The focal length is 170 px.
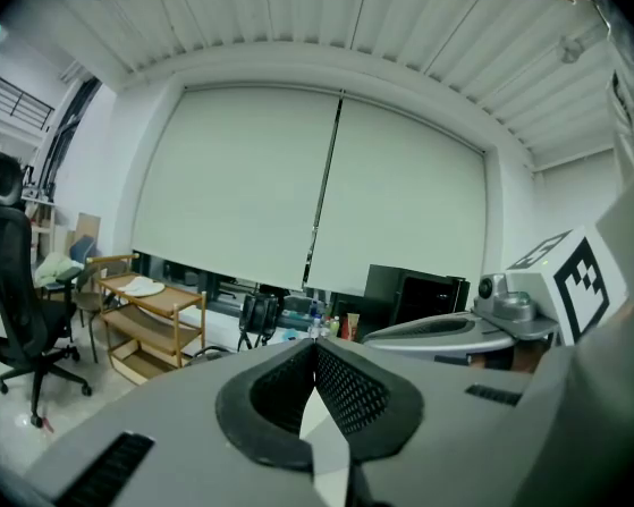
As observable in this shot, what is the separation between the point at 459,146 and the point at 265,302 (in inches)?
92.50

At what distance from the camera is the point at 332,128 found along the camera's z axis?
123.0 centimetres

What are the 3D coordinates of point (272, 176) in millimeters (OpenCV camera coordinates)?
(-332, -583, 1204)

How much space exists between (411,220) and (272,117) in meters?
1.44

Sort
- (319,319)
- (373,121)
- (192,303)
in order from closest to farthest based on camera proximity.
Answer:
(192,303) < (319,319) < (373,121)

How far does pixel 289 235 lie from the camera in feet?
4.00

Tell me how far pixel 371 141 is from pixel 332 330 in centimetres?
154.4

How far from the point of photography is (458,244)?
131.1 centimetres

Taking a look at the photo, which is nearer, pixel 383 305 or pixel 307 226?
pixel 383 305

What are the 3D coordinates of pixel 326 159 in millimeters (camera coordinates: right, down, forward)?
(72, -731, 1229)

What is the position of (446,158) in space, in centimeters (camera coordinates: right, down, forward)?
(124.8, -91.8, 130.1)

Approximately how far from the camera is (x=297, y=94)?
1.21m

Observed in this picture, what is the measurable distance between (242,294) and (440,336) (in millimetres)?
1514

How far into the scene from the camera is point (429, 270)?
129.1cm

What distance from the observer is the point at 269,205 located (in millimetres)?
1206

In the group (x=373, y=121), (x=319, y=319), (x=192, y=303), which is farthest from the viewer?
(x=373, y=121)

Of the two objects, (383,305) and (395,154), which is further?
(395,154)

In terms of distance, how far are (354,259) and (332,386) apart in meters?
1.20

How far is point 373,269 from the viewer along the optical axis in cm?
96.3

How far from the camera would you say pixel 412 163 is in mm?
1276

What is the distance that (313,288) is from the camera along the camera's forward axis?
4.134 feet

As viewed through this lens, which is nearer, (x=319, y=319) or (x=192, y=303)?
(x=192, y=303)

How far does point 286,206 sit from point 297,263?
0.42m
